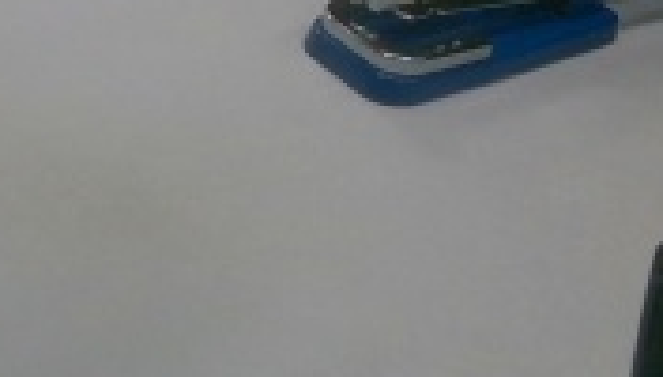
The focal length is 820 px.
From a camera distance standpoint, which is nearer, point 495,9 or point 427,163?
point 427,163

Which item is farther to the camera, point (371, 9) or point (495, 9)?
point (495, 9)

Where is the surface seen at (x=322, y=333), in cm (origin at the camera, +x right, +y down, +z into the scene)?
(-0.3, 3.7, 20.9)

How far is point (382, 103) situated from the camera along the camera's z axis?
0.30 m

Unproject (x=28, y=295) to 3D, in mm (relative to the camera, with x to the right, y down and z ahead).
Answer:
(-77, 27, 198)

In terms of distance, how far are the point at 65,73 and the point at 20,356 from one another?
131mm

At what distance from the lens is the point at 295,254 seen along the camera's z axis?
0.23 metres

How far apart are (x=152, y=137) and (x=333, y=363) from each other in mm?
103

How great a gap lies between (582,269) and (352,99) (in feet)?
0.33

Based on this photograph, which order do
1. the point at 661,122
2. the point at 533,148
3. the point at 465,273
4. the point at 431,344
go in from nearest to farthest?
the point at 431,344
the point at 465,273
the point at 533,148
the point at 661,122

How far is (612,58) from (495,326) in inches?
7.07

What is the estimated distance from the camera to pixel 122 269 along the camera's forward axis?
8.35 inches

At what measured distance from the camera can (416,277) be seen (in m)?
0.23

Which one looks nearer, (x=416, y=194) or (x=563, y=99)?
(x=416, y=194)

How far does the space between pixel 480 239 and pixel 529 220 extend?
0.82 inches

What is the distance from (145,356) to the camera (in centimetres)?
19.1

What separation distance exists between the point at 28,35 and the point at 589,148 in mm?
206

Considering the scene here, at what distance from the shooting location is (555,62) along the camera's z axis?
13.80 inches

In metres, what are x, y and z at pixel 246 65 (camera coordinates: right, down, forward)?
(-0.033, -0.046, 0.309)

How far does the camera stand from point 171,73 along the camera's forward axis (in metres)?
0.29

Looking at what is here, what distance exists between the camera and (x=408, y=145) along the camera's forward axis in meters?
0.28

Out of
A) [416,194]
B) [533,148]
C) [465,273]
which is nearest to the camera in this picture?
[465,273]

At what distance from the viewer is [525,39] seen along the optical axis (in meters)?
0.34
